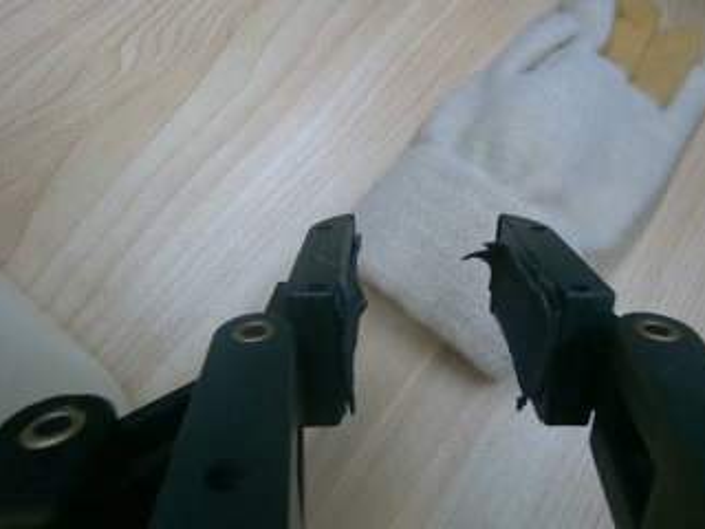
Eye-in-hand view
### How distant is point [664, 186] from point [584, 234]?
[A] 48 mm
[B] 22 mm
A

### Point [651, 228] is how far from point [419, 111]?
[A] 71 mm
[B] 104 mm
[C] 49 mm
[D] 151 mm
B

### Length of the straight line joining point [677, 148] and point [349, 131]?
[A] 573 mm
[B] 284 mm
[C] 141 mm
C

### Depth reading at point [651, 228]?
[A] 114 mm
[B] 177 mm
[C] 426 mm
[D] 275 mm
B

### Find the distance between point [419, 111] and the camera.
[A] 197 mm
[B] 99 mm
A

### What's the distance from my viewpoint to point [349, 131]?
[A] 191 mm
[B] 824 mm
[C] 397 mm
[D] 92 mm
A

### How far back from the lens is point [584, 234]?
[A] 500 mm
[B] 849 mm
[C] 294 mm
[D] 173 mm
D

